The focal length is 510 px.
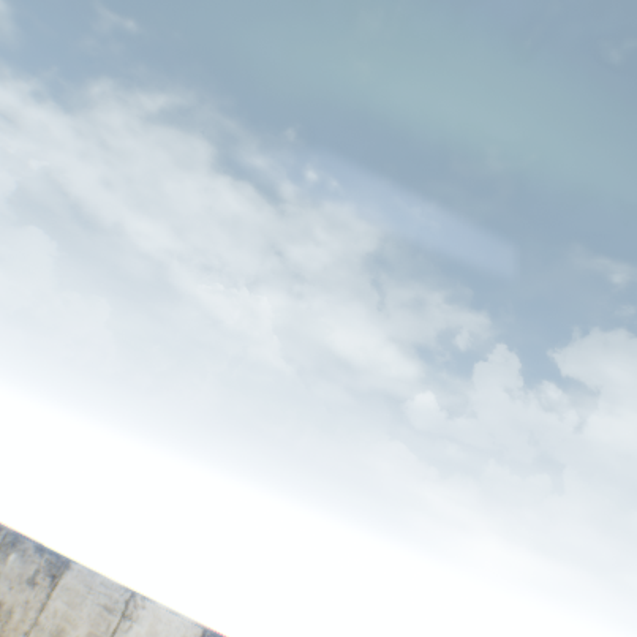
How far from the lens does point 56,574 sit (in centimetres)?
819

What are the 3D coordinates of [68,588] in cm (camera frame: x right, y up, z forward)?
(-351, -388, 804)

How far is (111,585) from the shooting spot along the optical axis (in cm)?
789

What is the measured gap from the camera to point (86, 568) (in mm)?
8133

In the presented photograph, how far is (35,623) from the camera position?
7.95 meters

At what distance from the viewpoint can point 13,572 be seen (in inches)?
330

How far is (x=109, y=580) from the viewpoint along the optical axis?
7926mm

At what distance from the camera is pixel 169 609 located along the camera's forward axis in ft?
25.0

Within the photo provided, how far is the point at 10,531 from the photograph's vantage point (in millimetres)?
8687

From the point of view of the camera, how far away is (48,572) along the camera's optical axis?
324 inches

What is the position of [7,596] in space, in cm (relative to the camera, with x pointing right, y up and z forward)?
(-444, -403, 824)
